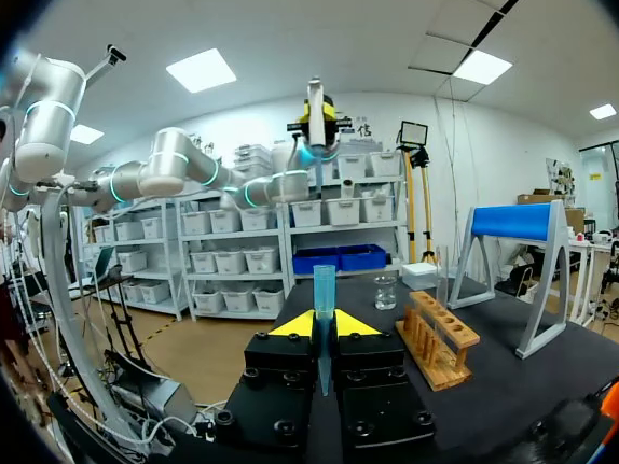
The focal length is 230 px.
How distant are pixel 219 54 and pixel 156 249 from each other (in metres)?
2.63

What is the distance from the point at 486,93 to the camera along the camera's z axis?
6.409ft

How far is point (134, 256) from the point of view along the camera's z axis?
7.874ft

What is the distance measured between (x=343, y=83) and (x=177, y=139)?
8.027 feet

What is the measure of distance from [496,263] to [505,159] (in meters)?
1.56

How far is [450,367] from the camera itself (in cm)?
26.5

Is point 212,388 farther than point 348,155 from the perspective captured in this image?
No

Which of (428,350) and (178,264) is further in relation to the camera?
(178,264)

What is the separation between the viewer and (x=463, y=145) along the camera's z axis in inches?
93.65

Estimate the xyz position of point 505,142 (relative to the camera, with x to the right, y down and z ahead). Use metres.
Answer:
(2.941, -1.370, 2.288)

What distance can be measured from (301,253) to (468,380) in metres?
2.26

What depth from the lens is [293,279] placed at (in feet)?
6.88

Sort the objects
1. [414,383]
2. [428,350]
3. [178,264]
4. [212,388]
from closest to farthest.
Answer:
1. [414,383]
2. [428,350]
3. [212,388]
4. [178,264]

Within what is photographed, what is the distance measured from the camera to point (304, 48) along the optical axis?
1633 mm

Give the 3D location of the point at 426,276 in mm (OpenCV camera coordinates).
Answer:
(394, 152, 688)

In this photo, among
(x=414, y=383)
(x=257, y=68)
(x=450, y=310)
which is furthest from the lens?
(x=257, y=68)

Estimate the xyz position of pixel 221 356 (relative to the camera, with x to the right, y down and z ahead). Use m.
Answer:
(-0.730, 1.009, 1.550)

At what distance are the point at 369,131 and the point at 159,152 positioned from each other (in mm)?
2484

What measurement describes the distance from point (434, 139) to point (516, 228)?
2676 mm

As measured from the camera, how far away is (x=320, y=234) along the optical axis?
261.7cm

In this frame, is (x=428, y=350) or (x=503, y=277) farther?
(x=503, y=277)

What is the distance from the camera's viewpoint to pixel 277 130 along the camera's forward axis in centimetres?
257.8

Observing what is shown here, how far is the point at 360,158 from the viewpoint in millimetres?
2021
